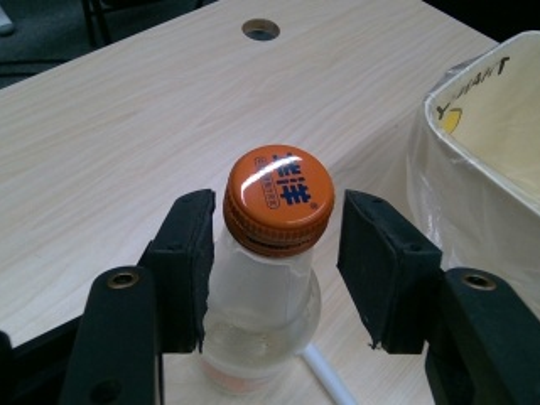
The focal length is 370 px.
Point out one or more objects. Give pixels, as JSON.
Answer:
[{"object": "orange cap", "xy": [279, 198]}]

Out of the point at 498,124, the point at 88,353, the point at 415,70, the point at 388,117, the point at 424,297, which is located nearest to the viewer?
the point at 88,353

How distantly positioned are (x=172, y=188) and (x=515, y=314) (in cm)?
29.6

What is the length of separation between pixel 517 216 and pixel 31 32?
1696 millimetres

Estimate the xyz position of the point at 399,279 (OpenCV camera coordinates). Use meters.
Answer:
(0.026, 0.016, 0.077)

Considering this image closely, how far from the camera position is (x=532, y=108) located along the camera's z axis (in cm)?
29.6

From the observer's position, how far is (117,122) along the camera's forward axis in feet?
1.182

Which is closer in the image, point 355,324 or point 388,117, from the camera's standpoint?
point 355,324

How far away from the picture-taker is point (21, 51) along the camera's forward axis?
1.282 metres

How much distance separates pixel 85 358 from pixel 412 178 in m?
0.206

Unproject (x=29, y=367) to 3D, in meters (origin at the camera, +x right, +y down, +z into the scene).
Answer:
(-0.042, 0.029, 0.061)

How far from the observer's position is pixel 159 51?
42.8 centimetres

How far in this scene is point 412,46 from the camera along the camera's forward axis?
1.616ft

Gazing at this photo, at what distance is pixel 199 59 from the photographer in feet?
1.403

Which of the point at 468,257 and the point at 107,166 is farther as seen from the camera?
the point at 107,166

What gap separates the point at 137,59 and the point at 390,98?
11.71 inches

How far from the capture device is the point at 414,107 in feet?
1.403

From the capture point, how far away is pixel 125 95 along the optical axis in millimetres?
382
